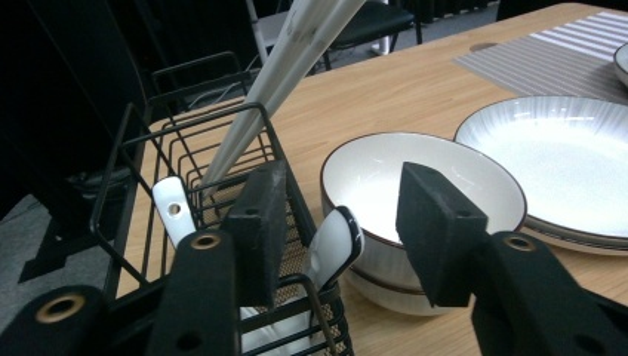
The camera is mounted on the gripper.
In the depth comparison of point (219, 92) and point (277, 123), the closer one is point (277, 123).
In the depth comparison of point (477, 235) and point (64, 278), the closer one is point (477, 235).
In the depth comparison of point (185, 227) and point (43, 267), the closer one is point (185, 227).
